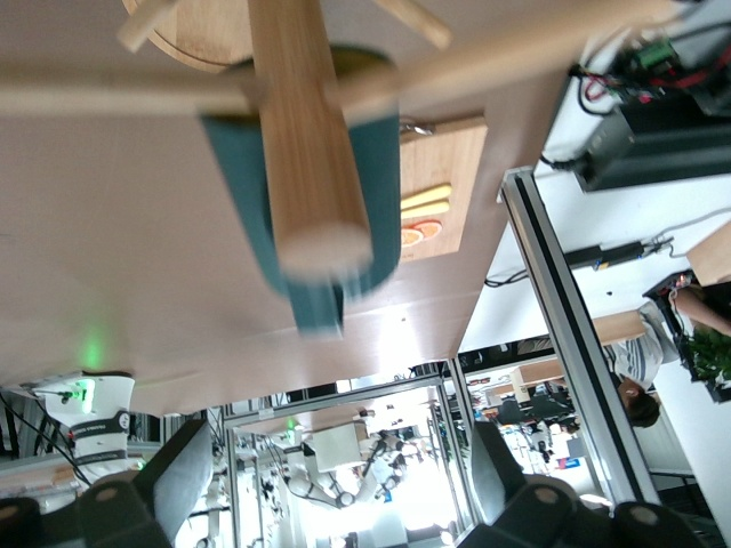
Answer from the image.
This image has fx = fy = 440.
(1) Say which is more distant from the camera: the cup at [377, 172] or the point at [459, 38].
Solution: The point at [459, 38]
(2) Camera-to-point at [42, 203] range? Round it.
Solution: 50 centimetres
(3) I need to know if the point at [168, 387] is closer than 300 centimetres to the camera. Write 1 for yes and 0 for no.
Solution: 1
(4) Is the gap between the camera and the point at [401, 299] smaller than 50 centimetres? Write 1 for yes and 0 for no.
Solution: 0
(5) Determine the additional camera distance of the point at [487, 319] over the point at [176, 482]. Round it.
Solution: 124 centimetres
